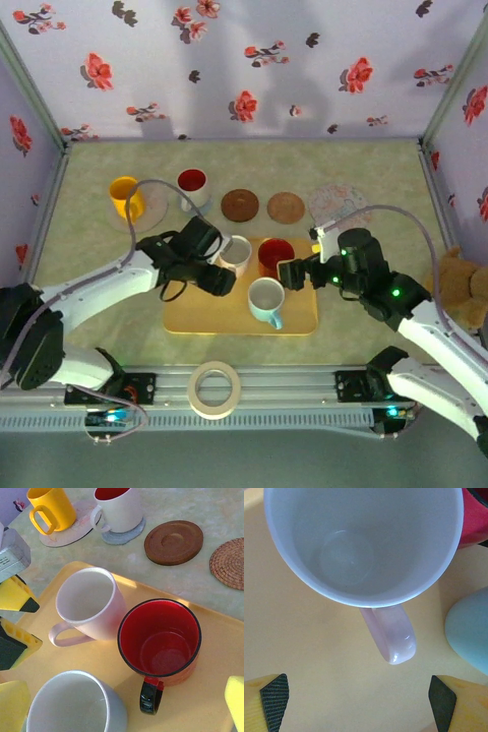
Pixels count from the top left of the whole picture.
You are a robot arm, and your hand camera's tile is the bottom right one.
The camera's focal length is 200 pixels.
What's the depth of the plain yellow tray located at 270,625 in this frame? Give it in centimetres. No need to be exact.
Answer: Estimated at 17 cm.
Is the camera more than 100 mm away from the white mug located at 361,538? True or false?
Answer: True.
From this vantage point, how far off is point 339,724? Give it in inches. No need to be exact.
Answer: About 7 in from the camera.
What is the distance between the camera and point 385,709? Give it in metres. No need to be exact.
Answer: Close to 0.19 m.
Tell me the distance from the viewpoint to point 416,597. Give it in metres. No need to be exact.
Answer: Around 0.19 m.
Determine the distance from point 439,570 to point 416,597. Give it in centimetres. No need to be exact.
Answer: Estimated: 11 cm.
